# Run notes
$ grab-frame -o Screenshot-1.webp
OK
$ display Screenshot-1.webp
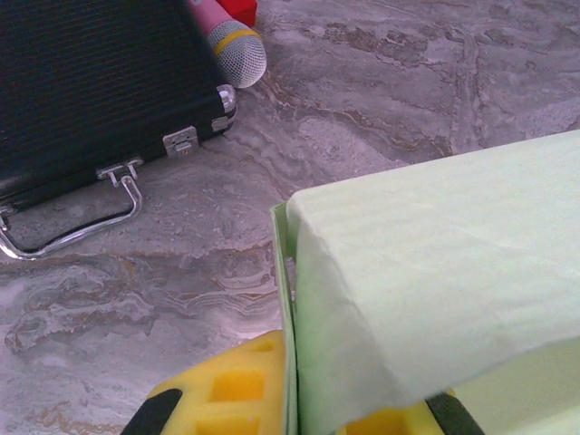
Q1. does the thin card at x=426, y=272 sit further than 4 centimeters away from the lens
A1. Yes

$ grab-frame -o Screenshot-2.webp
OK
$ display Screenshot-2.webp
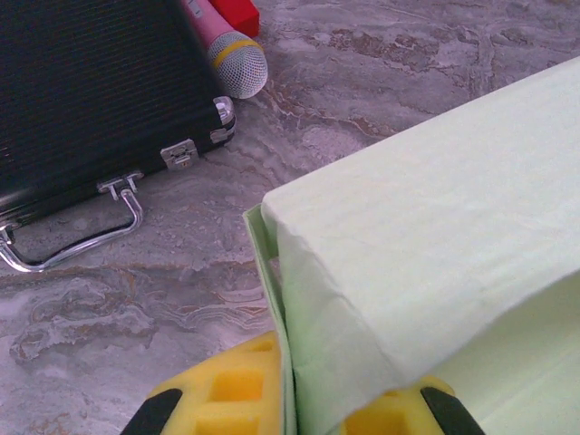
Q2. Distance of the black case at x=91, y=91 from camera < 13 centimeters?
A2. No

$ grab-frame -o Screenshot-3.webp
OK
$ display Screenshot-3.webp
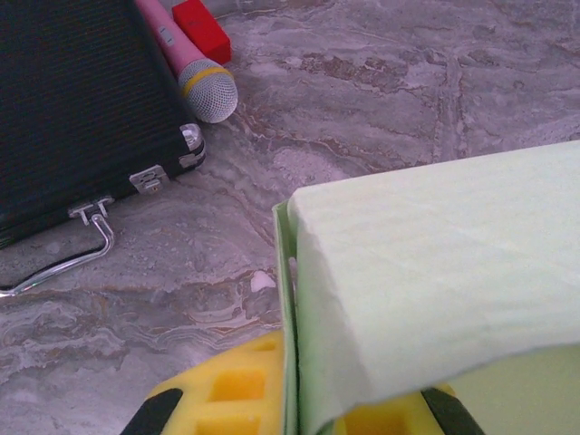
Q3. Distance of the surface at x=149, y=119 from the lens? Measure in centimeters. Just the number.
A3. 27.3

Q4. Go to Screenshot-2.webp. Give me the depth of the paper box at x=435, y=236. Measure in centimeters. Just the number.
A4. 8.3

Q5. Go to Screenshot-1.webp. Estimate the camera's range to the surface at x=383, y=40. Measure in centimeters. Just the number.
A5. 39.0

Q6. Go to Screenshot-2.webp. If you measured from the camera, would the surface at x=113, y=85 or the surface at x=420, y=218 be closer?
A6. surface at x=420, y=218

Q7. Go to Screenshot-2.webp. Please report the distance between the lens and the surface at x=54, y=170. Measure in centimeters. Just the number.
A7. 24.2

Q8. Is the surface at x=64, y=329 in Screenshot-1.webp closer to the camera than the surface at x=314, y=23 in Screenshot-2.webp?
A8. Yes

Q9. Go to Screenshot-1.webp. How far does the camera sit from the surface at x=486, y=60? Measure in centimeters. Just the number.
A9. 41.5

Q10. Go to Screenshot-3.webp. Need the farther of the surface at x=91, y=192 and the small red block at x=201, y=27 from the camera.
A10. small red block at x=201, y=27

